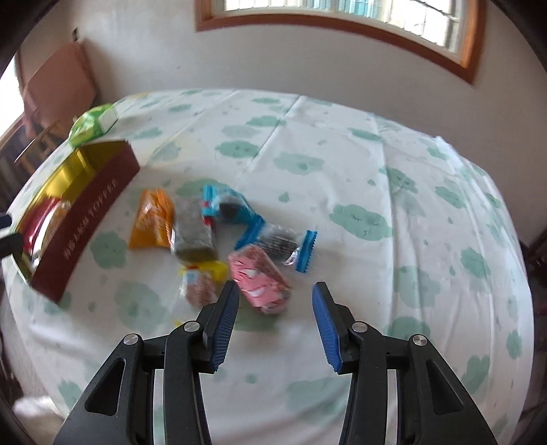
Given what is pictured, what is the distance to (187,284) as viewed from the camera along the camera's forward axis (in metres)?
0.144

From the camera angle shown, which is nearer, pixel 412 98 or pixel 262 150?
pixel 262 150

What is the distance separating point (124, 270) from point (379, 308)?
24.2 cm

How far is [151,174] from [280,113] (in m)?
0.258

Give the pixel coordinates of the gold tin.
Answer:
[85, 212]

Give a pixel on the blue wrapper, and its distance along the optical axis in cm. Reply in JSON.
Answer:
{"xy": [273, 243], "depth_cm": 17.3}

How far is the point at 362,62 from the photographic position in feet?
2.296

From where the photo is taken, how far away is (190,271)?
0.490 ft

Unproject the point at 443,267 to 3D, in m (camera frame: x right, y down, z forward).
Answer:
(0.192, 0.040, 0.180)

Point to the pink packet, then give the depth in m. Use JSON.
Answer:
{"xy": [259, 279], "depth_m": 0.140}

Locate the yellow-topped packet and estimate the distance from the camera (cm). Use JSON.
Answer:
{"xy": [201, 280], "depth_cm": 14.6}

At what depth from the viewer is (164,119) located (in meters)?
0.359

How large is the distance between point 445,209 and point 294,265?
0.247m

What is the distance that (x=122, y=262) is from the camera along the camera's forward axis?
174mm

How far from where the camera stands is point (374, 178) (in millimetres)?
255

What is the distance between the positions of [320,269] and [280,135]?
22.6 centimetres

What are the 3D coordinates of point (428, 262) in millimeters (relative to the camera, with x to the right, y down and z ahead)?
(167, 32, 184)

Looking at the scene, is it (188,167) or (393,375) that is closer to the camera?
(393,375)

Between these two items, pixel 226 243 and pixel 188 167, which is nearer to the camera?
pixel 226 243

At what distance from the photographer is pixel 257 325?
0.151 m

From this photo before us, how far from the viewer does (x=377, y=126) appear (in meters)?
0.361
